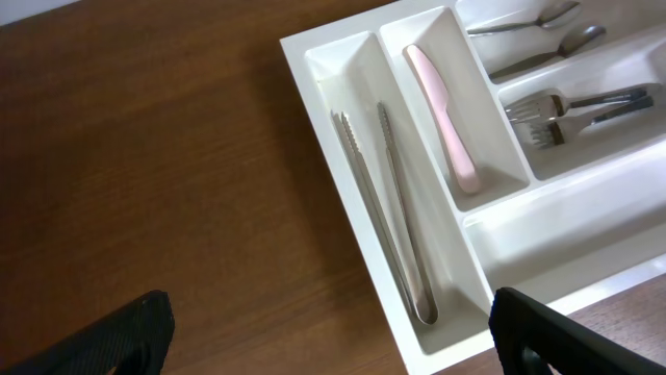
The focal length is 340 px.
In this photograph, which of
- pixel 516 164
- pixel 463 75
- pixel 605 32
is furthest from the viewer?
pixel 605 32

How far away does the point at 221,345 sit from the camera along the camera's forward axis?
331 millimetres

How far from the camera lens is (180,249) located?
1.128ft

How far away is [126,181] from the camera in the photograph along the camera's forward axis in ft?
1.154

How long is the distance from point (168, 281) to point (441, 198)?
0.282m

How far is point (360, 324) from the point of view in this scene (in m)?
0.338

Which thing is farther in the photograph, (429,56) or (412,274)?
(429,56)

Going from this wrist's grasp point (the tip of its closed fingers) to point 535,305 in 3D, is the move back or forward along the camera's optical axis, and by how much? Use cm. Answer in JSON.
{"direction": "back", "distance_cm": 1.7}

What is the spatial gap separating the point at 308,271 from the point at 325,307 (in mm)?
40

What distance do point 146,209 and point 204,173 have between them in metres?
0.070

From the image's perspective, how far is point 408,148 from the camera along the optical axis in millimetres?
343

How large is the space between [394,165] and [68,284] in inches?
13.86

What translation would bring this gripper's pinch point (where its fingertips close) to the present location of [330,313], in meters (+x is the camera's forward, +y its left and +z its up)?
(0.244, 0.003, -0.092)

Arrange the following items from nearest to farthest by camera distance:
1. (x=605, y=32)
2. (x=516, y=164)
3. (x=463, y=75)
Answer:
(x=516, y=164) < (x=463, y=75) < (x=605, y=32)

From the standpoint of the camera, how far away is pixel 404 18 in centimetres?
33.3

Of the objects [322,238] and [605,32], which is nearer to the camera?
[322,238]

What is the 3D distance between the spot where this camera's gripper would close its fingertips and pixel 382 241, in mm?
257

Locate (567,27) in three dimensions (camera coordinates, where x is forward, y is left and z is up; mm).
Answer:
(393, -275, 189)

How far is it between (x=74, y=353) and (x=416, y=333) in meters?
0.304

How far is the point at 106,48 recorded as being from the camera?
0.373m

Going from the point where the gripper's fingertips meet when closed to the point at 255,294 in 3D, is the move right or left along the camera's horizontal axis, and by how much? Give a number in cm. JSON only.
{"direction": "left", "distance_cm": 7.8}

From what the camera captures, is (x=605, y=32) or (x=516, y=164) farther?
(x=605, y=32)

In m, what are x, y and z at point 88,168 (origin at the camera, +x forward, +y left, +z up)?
(0.353, 0.258, 0.021)

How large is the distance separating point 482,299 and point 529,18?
1.070 feet

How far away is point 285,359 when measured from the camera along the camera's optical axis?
331 mm

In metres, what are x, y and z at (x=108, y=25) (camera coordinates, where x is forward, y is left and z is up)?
(0.377, 0.254, 0.183)

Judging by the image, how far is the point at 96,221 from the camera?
0.345 m
